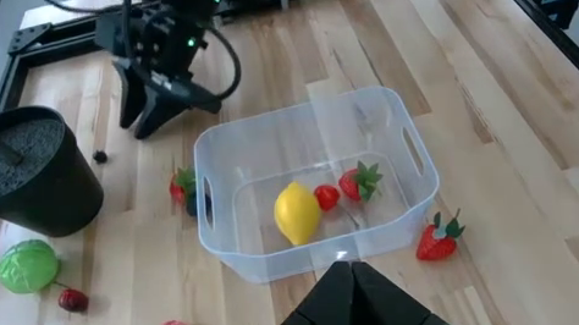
Prompt: The strawberry at [437, 238] is fixed in place; which horizontal direction should the small red fruit at [75, 301] be shifted to reach it?
(1) right
(2) left
Response: 1

Prompt: Direction check: does moving the lemon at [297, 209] to the black pot at [53, 205] mean going left or right in the image?
(1) left
(2) right
Response: 1

Prompt: Does forward motion of 20 inches put the gripper's fingertips on the far side of the point level with the black pot at [53, 205]?
(1) No
(2) Yes
Response: 2

Prompt: Which way, up or down in the image, would the small red fruit at [75, 301] have to slide to end up at the lemon?
(1) up
(2) down
Response: 1

